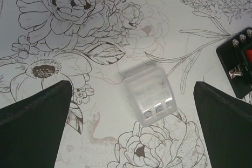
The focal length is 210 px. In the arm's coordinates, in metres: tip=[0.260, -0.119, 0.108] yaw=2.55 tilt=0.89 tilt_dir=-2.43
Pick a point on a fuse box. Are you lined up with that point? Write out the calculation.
Fuse box: at (238, 64)
Where the gripper would land if it went straight down: (102, 72)
Gap right in the image: about 0.190 m
Gap up in the image: about 0.007 m
Image right, in the arm's axes = (cos(yaw), sin(yaw)) = (cos(2.55), sin(2.55)) = (-0.830, 0.558)
Image up, in the arm's axes = (-sin(yaw), cos(yaw)) = (-0.558, -0.830)
Move = gap right * image right + gap up * image up = 0.190 * (-0.830, 0.558) + 0.007 * (-0.558, -0.830) = (-0.162, 0.100) m
Target = tip + move = (0.260, -0.119) + (-0.162, 0.100) = (0.098, -0.019) m
Length of the move = sqrt((-0.162)^2 + 0.100^2) = 0.190 m
Lined up (within 0.02 m)? 0.190 >= 0.02, so no
